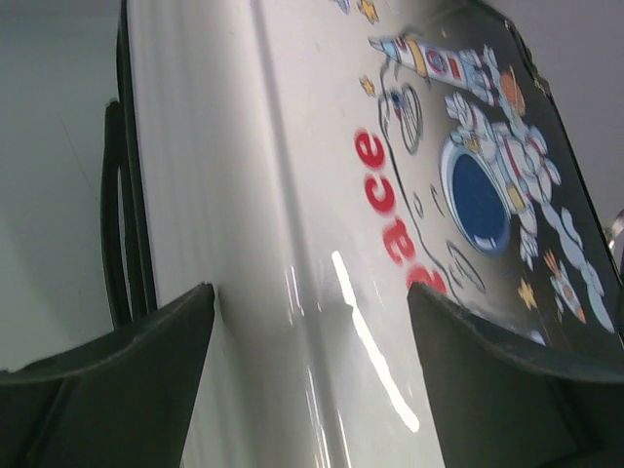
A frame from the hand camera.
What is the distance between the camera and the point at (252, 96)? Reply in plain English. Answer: The depth is 15.2 cm.
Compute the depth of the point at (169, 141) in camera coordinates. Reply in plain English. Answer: Maybe 17.0 cm.
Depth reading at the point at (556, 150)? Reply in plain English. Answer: About 33.1 cm.
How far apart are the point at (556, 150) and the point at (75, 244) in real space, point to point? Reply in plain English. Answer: The distance is about 41.8 cm.
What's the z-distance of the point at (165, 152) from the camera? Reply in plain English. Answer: Maybe 17.2 cm.
